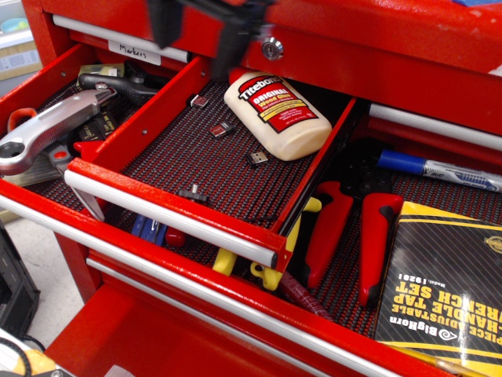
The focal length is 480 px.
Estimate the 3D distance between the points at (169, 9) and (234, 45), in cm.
6.4
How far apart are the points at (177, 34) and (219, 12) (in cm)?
6.0
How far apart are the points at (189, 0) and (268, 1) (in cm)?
6.0
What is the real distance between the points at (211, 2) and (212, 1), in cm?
0.1
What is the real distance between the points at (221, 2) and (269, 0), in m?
0.04
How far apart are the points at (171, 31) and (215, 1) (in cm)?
5.1
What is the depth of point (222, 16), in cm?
30.6
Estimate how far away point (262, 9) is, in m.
0.29
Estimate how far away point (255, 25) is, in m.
0.30
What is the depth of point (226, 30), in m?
0.30
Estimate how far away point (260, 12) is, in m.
0.29
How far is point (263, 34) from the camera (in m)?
0.30
